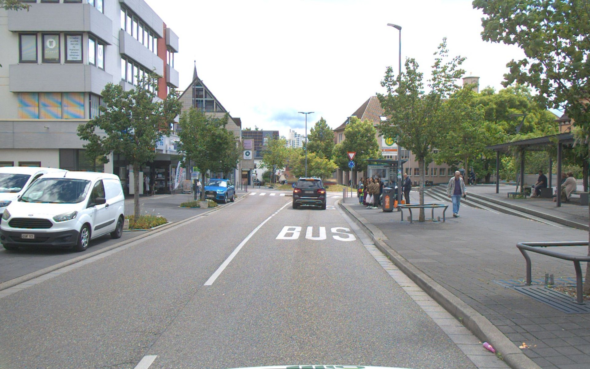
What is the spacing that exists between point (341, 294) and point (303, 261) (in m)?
2.91

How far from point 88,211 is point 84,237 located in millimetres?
607

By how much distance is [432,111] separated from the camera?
1666cm

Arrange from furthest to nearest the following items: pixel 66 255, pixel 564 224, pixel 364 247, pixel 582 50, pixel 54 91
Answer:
pixel 54 91 → pixel 564 224 → pixel 364 247 → pixel 66 255 → pixel 582 50

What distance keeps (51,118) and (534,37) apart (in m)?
31.5

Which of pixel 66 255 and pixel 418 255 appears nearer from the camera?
pixel 418 255

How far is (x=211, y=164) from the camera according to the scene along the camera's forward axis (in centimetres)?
2959

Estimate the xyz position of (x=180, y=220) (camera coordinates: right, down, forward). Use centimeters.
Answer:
(-490, 155, 2042)

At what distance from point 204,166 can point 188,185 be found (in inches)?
609

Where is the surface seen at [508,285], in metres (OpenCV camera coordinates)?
(2.92, 1.39, 6.97)

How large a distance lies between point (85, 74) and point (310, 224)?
20.5m

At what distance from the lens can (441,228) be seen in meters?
15.0

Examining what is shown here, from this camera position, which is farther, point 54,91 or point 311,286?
point 54,91

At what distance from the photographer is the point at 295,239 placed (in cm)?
1364

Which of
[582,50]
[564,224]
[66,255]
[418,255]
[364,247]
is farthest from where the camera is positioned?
[564,224]

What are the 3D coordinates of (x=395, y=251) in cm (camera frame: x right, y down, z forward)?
(204, 142, 1061)

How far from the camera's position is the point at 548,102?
23.0 feet

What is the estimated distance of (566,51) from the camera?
20.4 ft

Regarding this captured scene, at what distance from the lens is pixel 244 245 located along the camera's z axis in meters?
12.1

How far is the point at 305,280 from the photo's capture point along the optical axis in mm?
7827

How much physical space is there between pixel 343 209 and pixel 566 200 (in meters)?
11.7

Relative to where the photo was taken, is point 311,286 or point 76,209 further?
point 76,209

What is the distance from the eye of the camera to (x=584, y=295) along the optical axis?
589cm
